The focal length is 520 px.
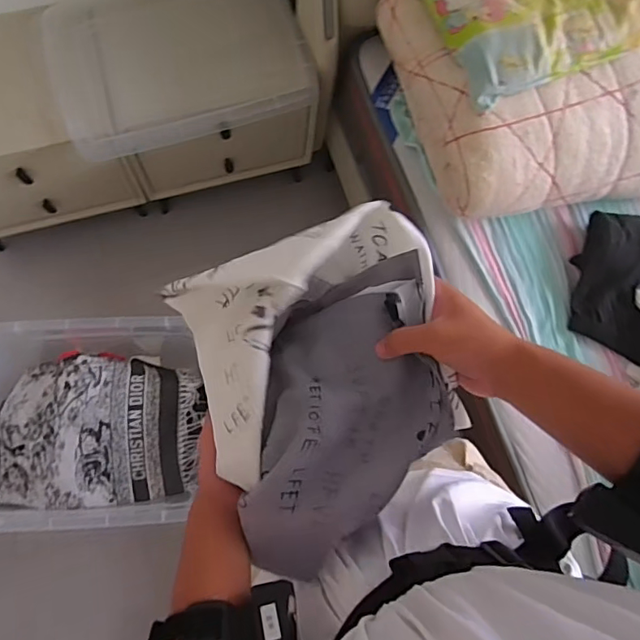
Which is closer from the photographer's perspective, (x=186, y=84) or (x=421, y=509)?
(x=421, y=509)

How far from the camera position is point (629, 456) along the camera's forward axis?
393 millimetres

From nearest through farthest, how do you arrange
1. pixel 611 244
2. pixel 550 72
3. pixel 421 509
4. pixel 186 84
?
pixel 421 509, pixel 550 72, pixel 611 244, pixel 186 84

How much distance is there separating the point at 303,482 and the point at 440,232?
0.733 metres

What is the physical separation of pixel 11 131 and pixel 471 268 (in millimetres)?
1008

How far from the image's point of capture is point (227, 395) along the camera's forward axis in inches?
18.52

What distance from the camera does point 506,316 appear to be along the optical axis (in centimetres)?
105.0

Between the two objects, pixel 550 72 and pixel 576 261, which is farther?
pixel 576 261

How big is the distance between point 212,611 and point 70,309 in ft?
4.340

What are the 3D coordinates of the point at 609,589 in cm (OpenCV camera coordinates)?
(19.0, 17.7, 37.0)

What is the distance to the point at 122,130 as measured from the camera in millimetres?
1070

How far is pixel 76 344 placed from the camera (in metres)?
1.240

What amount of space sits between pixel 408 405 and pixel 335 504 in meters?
0.106

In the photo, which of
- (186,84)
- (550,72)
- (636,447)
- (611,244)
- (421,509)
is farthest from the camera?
(186,84)

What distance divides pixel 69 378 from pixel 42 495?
0.238 m

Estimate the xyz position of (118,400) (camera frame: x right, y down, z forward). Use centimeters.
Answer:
(-44.1, 17.1, 111.1)

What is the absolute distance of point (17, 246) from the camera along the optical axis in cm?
139.9

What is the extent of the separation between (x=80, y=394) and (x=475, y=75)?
38.95 inches

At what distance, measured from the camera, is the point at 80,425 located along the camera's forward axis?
3.527ft

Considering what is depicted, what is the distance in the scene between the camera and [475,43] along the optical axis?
87.3cm

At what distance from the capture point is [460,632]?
320 mm

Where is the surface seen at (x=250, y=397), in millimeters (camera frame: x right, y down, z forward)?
(-63, 66, 454)

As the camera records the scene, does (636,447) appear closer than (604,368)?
Yes
